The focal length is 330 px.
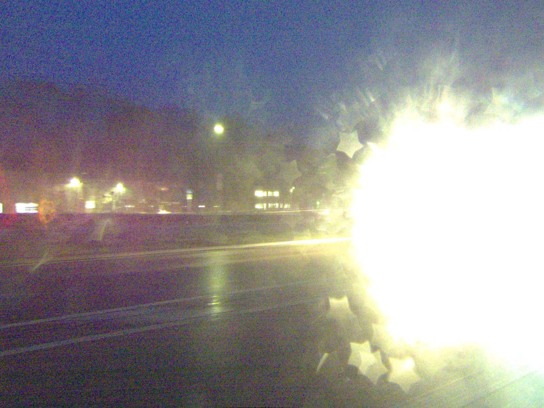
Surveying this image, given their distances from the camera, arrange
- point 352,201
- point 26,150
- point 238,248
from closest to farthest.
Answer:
point 238,248 < point 26,150 < point 352,201

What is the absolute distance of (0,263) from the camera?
26.6 feet

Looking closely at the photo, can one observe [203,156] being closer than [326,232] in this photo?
No

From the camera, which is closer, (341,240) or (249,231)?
(249,231)

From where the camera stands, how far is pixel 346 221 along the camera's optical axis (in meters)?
19.3

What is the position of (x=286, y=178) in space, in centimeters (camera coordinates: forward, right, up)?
(6210, 273, 453)

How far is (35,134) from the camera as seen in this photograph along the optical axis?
36244 mm

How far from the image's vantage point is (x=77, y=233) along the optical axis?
11.1 meters

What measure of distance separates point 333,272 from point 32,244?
27.1ft

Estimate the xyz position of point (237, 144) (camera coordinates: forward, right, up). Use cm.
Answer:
(5593, -579, 959)

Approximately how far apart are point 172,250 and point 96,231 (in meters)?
2.51

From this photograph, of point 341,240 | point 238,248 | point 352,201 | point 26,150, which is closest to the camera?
point 238,248

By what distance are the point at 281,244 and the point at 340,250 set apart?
2.33 meters

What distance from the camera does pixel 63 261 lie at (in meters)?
8.39

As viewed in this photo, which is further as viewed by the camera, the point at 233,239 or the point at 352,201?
the point at 352,201

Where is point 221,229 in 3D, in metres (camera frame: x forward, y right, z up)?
(13.69, -2.06, -1.00)

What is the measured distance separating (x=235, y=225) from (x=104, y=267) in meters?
6.11

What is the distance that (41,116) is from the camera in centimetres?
3633

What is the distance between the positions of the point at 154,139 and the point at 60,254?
132ft

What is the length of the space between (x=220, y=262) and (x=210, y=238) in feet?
11.0

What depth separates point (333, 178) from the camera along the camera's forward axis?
73.8 m

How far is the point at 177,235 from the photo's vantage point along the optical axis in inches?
469

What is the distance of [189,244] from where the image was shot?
443 inches
